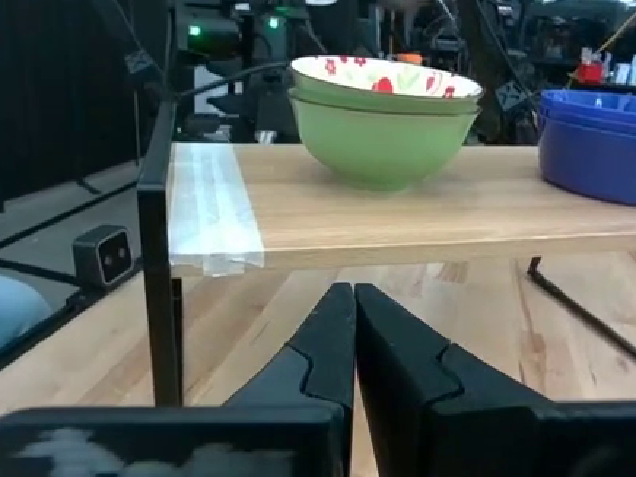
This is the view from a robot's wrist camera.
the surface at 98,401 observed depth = 31.8 centimetres
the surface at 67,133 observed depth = 268.5 centimetres
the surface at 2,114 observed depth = 228.7 centimetres
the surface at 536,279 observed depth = 51.5 centimetres
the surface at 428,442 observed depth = 6.3 centimetres
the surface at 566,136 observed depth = 31.2 centimetres
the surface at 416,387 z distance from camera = 6.6 centimetres
